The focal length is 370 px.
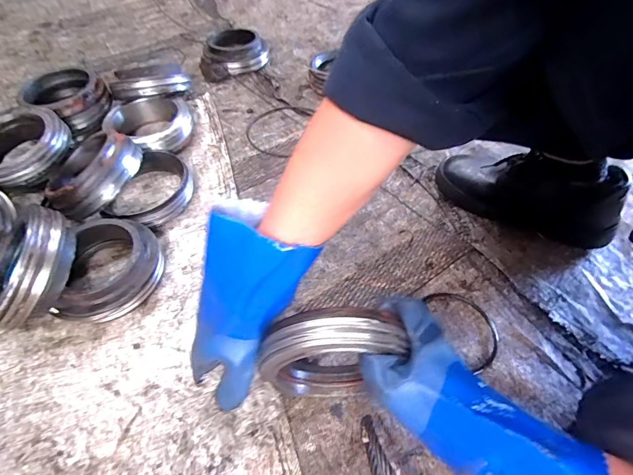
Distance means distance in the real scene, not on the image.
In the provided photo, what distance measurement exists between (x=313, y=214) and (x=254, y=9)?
3.377 feet

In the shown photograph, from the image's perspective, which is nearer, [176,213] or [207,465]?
[207,465]

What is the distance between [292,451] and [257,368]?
11.0cm

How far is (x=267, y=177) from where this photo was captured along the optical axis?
0.659 metres

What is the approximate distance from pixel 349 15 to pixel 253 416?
106.5 centimetres

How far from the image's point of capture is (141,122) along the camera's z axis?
751 mm

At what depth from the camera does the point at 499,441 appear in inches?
10.82

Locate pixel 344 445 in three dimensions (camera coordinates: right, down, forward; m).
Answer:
(0.031, 0.226, 0.406)

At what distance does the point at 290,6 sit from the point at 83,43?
0.576m

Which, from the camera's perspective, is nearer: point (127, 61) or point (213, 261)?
point (213, 261)

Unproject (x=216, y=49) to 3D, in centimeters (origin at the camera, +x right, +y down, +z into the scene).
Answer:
(-22.9, -43.0, 85.3)

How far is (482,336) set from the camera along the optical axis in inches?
18.81

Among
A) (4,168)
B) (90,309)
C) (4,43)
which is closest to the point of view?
(90,309)

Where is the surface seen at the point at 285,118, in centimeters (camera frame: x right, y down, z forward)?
(-6.3, -24.3, 76.4)

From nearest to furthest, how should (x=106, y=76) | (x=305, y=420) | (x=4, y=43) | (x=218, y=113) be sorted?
(x=305, y=420) → (x=218, y=113) → (x=106, y=76) → (x=4, y=43)

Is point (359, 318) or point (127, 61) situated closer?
point (359, 318)

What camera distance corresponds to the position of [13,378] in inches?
17.82

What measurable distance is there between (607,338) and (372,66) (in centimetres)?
47.4

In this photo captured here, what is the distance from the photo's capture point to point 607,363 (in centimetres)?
45.1

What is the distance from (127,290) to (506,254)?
1.759 feet

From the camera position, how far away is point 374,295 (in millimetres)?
514

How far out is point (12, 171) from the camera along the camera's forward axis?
1.858 feet

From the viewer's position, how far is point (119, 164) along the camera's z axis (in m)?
0.563
